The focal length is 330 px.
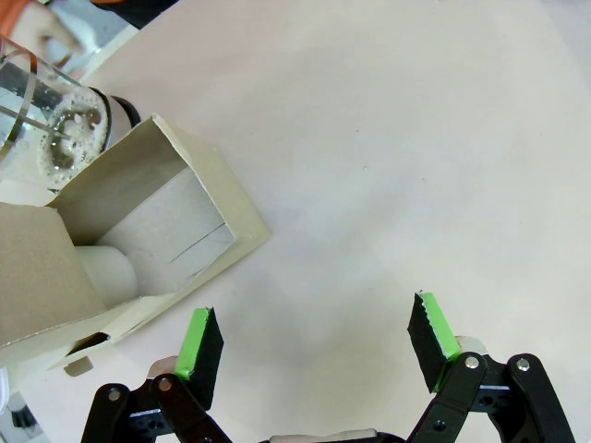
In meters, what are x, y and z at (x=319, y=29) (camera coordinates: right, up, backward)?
(0.021, 0.164, -0.245)

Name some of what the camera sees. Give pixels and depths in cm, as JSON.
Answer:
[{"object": "carrier", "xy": [156, 208], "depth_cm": 25.3}, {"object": "press pot", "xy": [55, 130], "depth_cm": 16.4}]

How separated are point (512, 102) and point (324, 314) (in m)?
0.23

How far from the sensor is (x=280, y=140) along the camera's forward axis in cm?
24.4

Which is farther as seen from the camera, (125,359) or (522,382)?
(125,359)

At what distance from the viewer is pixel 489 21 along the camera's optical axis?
8.90 inches

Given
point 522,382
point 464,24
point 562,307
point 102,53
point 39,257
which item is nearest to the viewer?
point 522,382

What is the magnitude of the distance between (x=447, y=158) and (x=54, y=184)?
0.28 meters

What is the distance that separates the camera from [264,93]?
0.813 feet

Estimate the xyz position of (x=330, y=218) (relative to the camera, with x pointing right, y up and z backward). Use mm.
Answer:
(25, 6, -236)

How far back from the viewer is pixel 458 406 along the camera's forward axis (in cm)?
6.9

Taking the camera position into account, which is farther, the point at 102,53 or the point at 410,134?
the point at 102,53

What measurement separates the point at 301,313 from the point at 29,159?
0.698 ft

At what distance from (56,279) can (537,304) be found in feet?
1.04

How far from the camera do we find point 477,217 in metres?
0.22

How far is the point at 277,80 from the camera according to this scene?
247mm

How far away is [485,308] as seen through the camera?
217 millimetres

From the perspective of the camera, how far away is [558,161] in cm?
21.3
